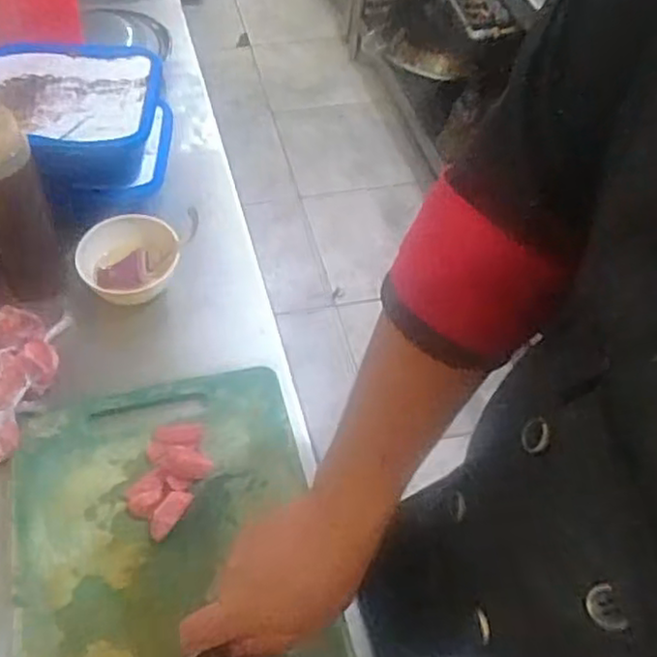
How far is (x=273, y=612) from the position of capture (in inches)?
17.83

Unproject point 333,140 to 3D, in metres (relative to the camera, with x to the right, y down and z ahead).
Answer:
(-0.002, -0.596, 2.132)

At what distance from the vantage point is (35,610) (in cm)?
54.3

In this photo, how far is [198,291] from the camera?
0.749 metres

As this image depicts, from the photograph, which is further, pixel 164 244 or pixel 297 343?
pixel 297 343

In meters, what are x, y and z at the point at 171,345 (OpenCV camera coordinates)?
(-0.170, 0.016, 0.712)

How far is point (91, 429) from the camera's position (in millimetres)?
634

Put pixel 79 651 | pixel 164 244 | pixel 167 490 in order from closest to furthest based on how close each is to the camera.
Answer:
pixel 79 651 → pixel 167 490 → pixel 164 244

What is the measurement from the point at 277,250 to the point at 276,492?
1.301 meters

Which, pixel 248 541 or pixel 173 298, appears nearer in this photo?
pixel 248 541

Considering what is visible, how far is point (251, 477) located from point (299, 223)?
1.381m

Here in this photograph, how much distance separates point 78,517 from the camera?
0.586 meters

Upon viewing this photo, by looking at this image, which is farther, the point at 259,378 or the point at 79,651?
the point at 259,378

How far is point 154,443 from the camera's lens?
62.6 cm

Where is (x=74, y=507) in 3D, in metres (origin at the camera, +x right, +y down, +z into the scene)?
(-0.226, 0.154, 0.589)

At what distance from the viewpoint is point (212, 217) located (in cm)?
81.6

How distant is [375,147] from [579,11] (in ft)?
2.631

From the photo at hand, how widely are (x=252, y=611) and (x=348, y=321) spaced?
1.347 metres

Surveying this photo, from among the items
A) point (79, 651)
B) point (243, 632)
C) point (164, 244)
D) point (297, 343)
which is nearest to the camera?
point (243, 632)

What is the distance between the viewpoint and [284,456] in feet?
2.089

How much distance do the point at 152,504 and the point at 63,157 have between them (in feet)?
1.160

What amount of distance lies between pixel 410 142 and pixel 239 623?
189.8 centimetres

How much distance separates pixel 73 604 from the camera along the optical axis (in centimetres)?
55.1
